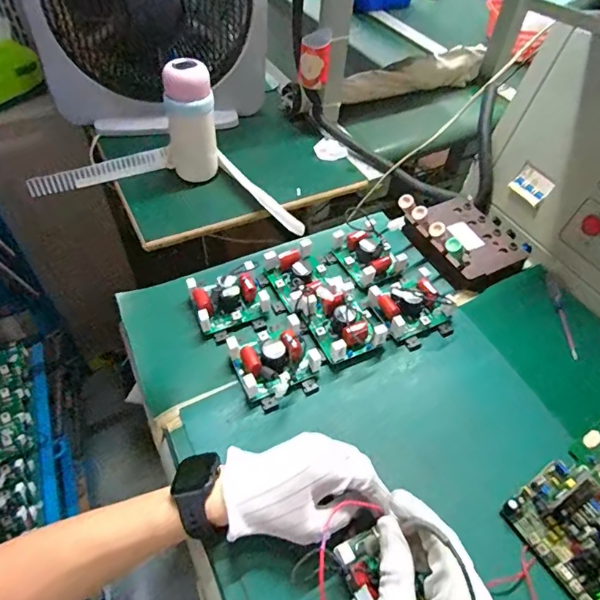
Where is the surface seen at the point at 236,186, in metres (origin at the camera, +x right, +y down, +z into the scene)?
(-0.104, -0.185, 0.751)

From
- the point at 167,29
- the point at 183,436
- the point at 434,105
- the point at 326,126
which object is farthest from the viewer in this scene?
the point at 434,105

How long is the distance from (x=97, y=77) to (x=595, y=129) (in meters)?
0.798

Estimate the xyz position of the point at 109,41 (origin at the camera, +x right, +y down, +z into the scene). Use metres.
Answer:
(-0.323, -0.439, 0.768)

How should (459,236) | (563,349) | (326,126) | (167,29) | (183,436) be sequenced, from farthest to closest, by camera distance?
(326,126) > (167,29) > (459,236) > (563,349) > (183,436)

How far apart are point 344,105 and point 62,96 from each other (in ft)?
1.759

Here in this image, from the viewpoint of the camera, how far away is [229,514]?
39.8 cm

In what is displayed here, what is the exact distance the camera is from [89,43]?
2.525 feet

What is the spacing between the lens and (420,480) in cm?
46.9

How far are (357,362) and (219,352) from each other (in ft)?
0.524

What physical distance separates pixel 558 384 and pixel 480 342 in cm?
9.7

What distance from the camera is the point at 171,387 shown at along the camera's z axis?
0.523m

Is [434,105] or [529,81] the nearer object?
[529,81]

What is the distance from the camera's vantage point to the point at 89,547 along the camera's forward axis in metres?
0.402

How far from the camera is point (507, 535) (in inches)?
17.27

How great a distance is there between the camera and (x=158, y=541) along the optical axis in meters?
0.410

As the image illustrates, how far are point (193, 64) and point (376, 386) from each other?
506 mm

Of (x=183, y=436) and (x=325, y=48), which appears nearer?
(x=183, y=436)

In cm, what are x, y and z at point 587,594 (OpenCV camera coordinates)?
(23.9, 24.5, 40.6)

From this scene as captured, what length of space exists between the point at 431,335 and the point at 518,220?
9.52 inches

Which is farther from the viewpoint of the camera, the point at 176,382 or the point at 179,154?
the point at 179,154

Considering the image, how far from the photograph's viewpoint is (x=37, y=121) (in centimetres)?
89.8

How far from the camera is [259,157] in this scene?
855mm
